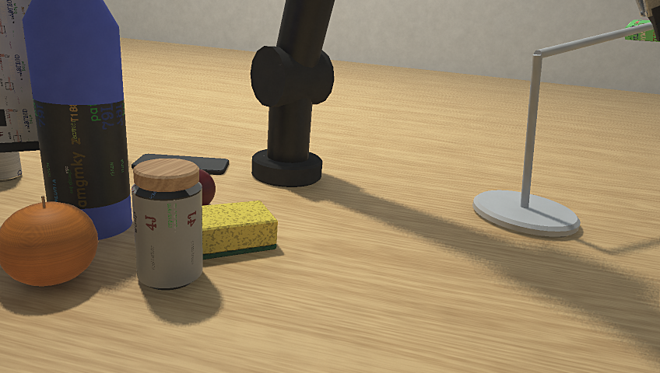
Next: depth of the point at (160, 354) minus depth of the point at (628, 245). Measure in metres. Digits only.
-0.281
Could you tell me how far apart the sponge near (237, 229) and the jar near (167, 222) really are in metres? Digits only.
0.105
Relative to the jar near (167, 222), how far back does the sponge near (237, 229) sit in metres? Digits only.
0.094
